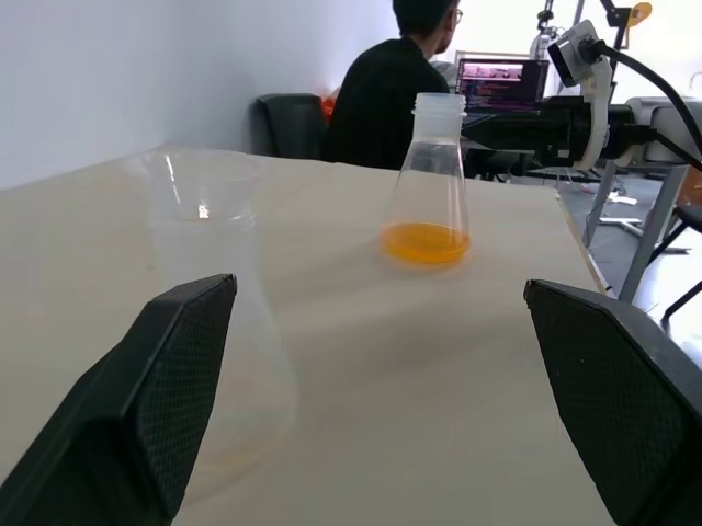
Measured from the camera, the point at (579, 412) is 78 millimeters away.
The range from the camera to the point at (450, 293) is 357 millimeters.
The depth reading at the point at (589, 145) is 309 millimeters.
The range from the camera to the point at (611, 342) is 70 millimeters.
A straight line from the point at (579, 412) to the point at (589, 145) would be 289 millimeters long.
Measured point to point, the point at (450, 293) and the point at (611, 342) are 291 millimeters apart.
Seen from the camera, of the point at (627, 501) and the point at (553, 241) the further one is the point at (553, 241).
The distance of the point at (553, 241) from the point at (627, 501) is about 448 millimeters.
